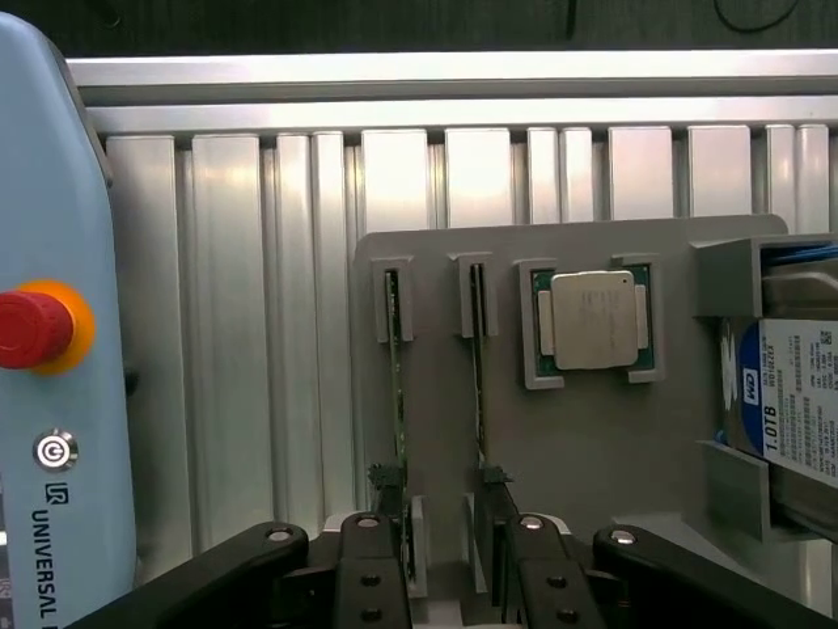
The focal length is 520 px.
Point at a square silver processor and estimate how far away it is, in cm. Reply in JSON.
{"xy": [595, 319], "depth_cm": 22.9}
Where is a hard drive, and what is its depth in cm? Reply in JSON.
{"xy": [794, 406], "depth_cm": 19.7}
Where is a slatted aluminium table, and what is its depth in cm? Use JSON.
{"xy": [262, 329], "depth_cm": 24.5}
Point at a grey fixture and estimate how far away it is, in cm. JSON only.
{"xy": [575, 459], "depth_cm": 24.3}
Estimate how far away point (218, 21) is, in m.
1.065
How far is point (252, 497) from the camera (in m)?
0.247
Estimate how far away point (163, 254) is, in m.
0.241
